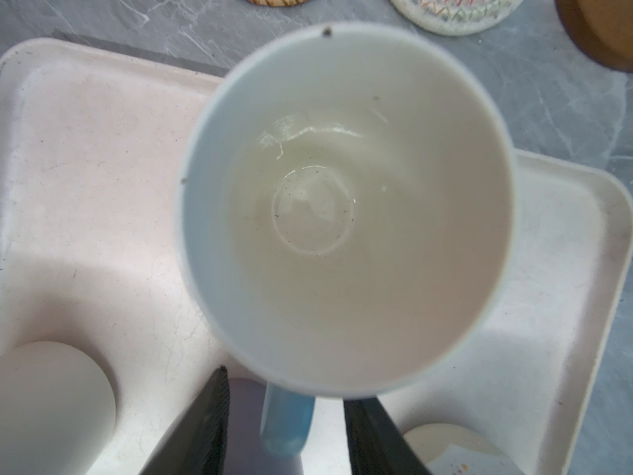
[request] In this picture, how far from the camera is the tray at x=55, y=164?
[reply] ~14.7 cm
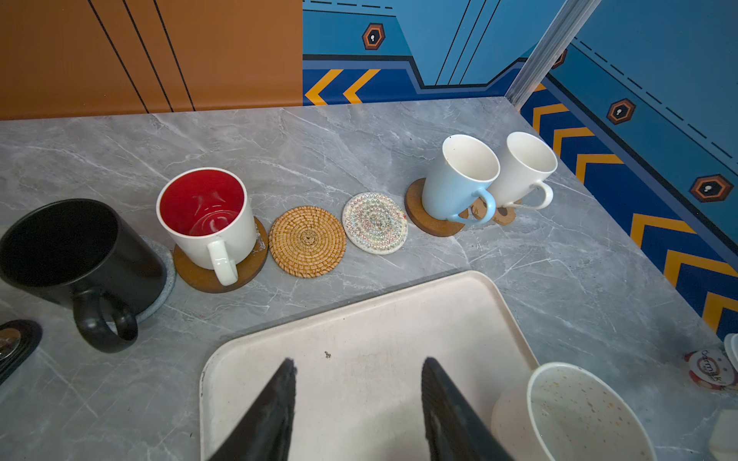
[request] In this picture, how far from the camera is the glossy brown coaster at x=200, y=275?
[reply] ~30.9 cm
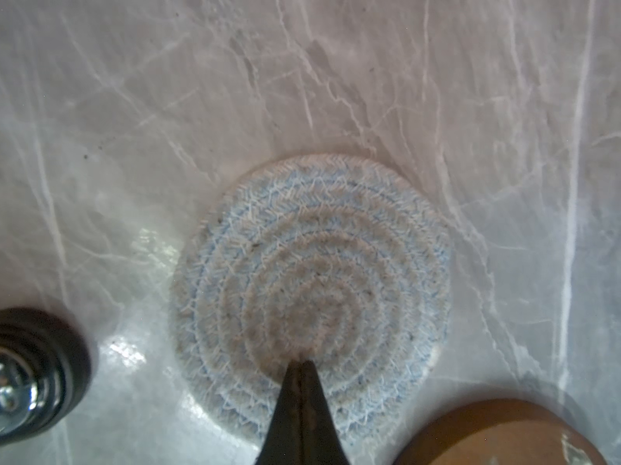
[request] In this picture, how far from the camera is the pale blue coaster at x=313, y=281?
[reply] ~9.4 cm
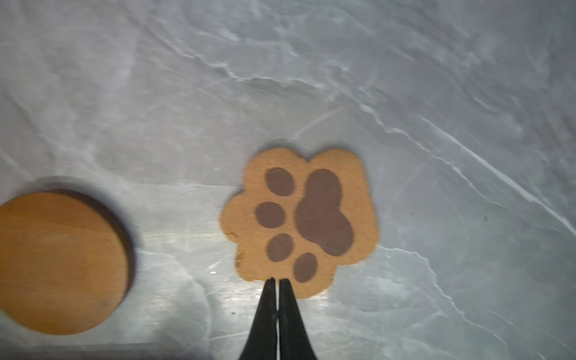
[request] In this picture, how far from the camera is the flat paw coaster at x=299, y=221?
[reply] ~16.1 cm
